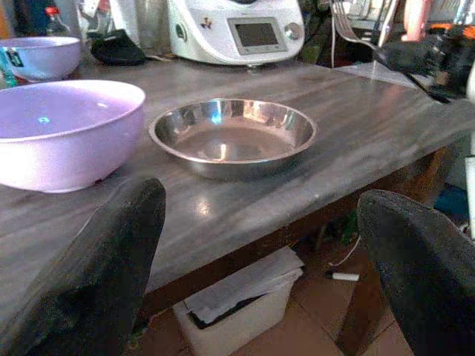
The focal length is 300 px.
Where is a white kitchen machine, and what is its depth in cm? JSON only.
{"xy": [234, 33], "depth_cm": 59.8}
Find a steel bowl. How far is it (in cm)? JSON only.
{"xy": [226, 135], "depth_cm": 32.6}
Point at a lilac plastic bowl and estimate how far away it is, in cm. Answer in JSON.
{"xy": [48, 136], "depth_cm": 18.4}
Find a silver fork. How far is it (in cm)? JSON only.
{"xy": [342, 21], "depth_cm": 80.0}
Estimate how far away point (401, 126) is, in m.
0.38
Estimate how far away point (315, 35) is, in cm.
88.1
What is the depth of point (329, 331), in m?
0.88
